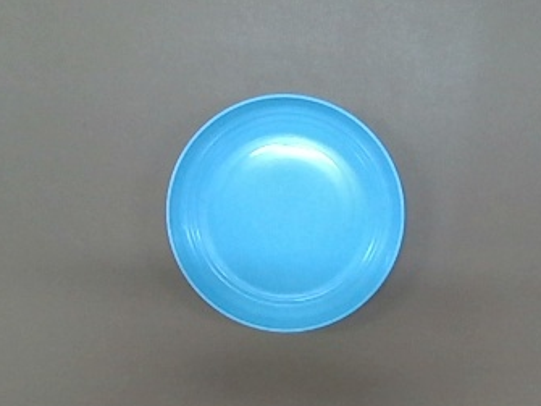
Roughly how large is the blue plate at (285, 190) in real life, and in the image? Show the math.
Physical size ≈ 19.6 cm
Edge pixels: (285, 94), (285, 330)
Size in the image = 330 − 94 = 236 px
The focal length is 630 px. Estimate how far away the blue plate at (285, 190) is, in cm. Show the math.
Distance = focal length × physical size / size in the image = 630 × 19.6 / 236 = 52.3 cm
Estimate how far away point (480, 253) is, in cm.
54.4
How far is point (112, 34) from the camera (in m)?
0.517
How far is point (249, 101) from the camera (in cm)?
50.0
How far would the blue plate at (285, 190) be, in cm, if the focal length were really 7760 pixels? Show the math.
Distance = focal length × physical size / size in the image = 7760 × 19.6 / 236 = 644.5 cm
